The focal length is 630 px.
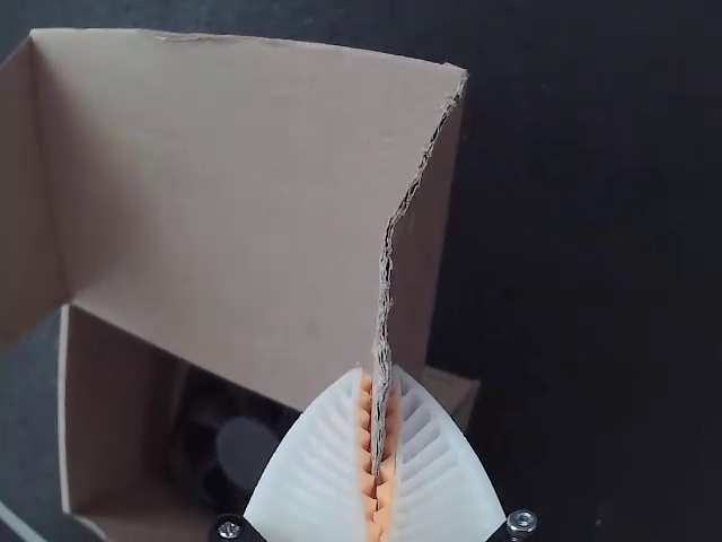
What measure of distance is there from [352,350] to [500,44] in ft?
0.535

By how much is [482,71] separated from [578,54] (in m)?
0.047

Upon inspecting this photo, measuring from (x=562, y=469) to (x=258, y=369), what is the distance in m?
0.155

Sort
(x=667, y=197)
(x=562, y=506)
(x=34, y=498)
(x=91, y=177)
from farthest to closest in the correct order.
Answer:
(x=34, y=498) → (x=562, y=506) → (x=667, y=197) → (x=91, y=177)

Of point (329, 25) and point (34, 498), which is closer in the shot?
point (329, 25)

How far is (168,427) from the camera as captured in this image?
0.327 meters

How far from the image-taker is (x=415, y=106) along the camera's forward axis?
5.95 inches

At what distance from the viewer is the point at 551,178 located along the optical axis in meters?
0.261

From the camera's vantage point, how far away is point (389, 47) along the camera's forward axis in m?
0.281

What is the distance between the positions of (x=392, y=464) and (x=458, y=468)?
0.013m

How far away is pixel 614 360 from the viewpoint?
10.14 inches

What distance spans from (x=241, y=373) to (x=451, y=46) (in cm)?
17.5

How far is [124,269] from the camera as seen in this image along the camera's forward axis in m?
0.218

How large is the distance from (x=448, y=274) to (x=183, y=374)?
0.147 meters

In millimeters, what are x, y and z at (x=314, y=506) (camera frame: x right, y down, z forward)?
(-10, 40, 107)

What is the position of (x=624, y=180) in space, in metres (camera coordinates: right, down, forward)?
(0.112, -0.046, 0.249)

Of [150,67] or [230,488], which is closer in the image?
[150,67]

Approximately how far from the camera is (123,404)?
29.8 centimetres

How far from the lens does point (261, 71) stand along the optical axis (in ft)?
0.542

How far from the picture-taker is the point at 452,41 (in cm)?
27.0

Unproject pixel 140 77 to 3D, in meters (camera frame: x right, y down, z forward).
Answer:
(-0.076, -0.069, 0.183)

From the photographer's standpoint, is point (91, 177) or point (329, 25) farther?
point (329, 25)

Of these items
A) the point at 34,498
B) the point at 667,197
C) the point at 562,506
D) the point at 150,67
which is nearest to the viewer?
the point at 150,67
